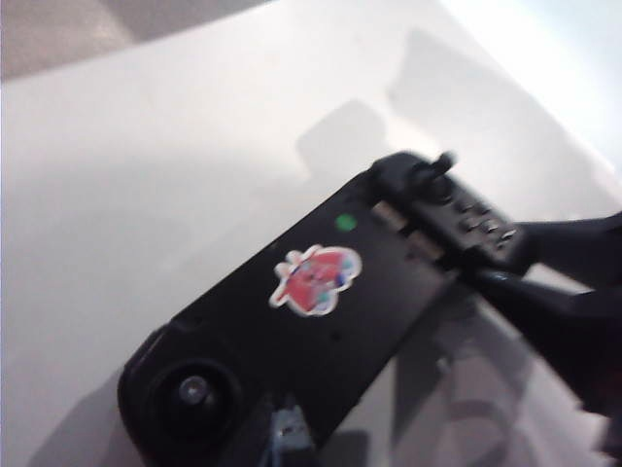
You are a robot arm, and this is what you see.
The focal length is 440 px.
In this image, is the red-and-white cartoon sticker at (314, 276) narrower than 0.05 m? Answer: Yes
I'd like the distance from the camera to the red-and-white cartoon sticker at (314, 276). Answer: About 0.215 m
